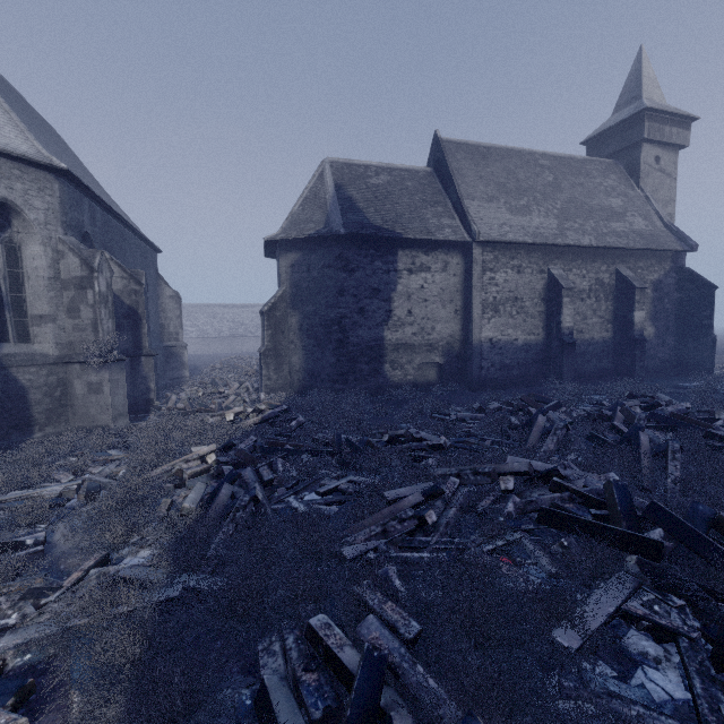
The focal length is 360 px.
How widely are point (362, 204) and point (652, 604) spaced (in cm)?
1640

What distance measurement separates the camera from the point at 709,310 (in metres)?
19.2

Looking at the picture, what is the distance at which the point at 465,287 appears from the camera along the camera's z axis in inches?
678

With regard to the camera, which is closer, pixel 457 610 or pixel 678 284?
pixel 457 610

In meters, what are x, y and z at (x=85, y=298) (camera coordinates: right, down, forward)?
(-7.78, -1.80, 10.18)

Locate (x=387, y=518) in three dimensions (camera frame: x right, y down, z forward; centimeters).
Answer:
(36, 220, 509)

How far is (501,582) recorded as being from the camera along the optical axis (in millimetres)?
3717

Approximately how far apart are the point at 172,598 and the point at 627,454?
7771mm

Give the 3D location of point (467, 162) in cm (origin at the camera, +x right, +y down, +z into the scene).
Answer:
(559, -1056, 1914)

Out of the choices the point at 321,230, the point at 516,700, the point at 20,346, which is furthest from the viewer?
the point at 321,230

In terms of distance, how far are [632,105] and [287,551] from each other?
30.7 m

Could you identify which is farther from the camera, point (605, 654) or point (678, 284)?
point (678, 284)

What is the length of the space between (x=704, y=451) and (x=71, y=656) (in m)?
9.91

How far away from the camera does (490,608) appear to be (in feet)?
10.5

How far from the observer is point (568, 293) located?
1692 centimetres

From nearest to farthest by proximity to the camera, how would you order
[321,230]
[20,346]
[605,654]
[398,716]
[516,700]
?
[398,716]
[516,700]
[605,654]
[20,346]
[321,230]

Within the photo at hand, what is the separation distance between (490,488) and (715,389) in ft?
50.7

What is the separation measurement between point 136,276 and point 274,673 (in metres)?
14.0

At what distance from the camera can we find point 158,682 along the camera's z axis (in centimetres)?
281

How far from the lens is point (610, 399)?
44.6 feet

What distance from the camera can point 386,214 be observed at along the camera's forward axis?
16.5 meters

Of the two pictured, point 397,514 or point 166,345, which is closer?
point 397,514

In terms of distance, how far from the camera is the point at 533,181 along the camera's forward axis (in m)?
19.7
